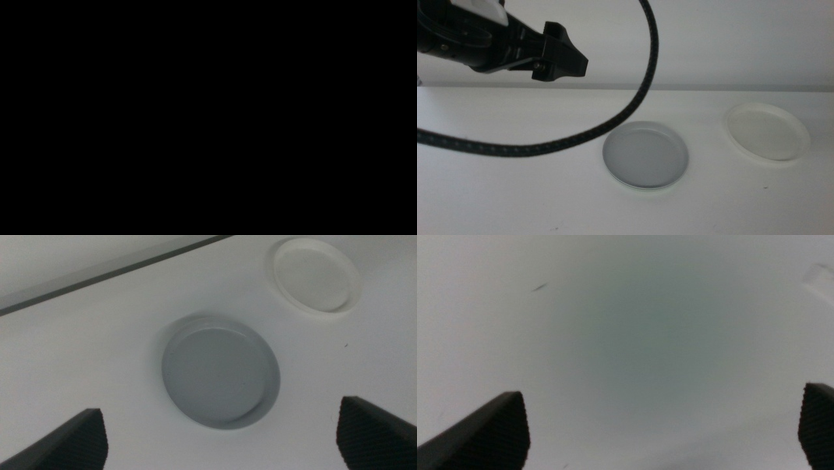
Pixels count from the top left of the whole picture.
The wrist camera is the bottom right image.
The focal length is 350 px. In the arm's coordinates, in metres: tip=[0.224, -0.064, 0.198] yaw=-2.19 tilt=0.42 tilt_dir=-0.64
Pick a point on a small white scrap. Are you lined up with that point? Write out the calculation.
Small white scrap: at (832, 289)
Spot straight below the gripper: (656, 384)
Gap right in the picture ≈ 0.157 m
Gap up in the picture ≈ 0.085 m
Picture right, in the arm's axes = (cos(yaw), sin(yaw)) = (cos(-2.19), sin(-2.19)) = (-0.580, -0.814)
Picture up, in the arm's axes = (-sin(yaw), cos(yaw)) = (0.814, -0.580)
Move = gap right × picture right + gap up × picture up = 0.157 × (-0.580, -0.814) + 0.085 × (0.814, -0.580) = (-0.022, -0.177) m
New position = tip + move = (0.224, -0.064) + (-0.022, -0.177) = (0.202, -0.241) m
Distance to move = √((-0.022)² + (-0.177)²) = 0.178 m
Lined up (within 0.02 m)? 0.178 ≥ 0.02, so no
